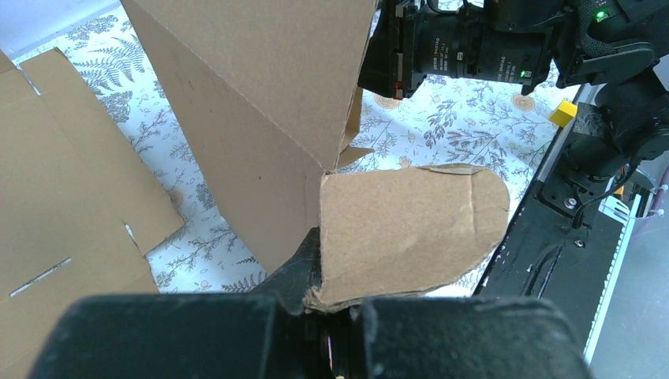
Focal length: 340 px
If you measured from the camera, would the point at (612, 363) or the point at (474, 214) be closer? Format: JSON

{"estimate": "point at (474, 214)"}

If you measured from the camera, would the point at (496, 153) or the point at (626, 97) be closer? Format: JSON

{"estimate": "point at (626, 97)"}

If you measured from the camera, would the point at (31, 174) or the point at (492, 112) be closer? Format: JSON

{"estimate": "point at (31, 174)"}

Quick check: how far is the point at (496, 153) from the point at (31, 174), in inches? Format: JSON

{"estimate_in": 23.7}

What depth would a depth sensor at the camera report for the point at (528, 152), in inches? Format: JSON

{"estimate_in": 19.1}

